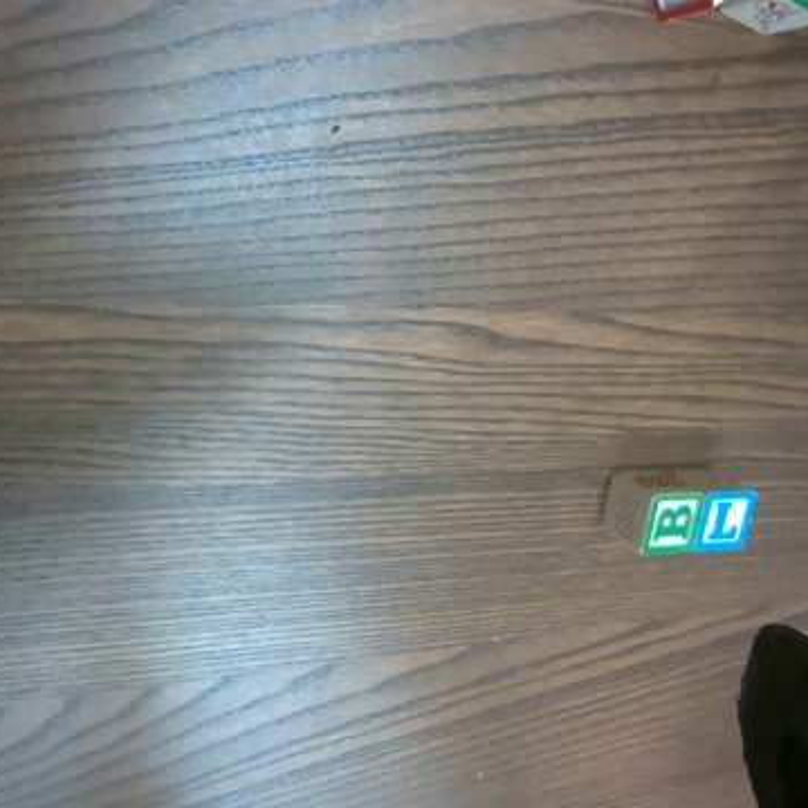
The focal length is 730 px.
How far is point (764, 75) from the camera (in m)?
0.313
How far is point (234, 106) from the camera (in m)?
0.253
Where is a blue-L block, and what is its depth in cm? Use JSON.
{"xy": [728, 524], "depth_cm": 33.5}
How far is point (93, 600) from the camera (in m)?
0.290
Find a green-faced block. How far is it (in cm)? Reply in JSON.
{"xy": [676, 508], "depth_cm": 32.6}
